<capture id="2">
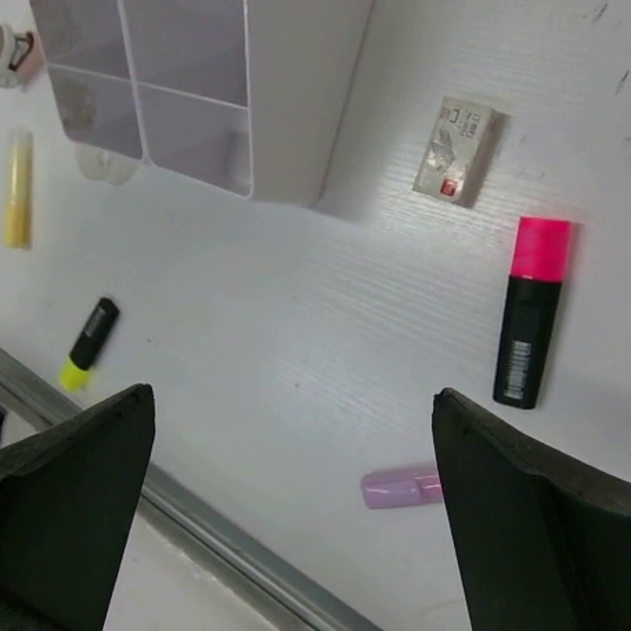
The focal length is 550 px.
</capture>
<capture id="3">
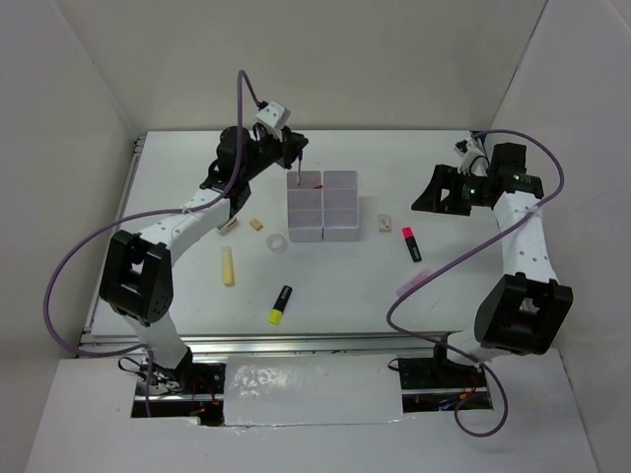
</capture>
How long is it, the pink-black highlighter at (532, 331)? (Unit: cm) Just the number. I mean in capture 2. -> 10.3
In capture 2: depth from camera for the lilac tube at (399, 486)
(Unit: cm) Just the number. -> 35.4
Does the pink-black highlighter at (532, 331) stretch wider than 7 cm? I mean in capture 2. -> Nope.
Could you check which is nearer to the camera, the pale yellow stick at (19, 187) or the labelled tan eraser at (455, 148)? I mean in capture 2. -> labelled tan eraser
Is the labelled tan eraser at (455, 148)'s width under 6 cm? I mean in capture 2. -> Yep.
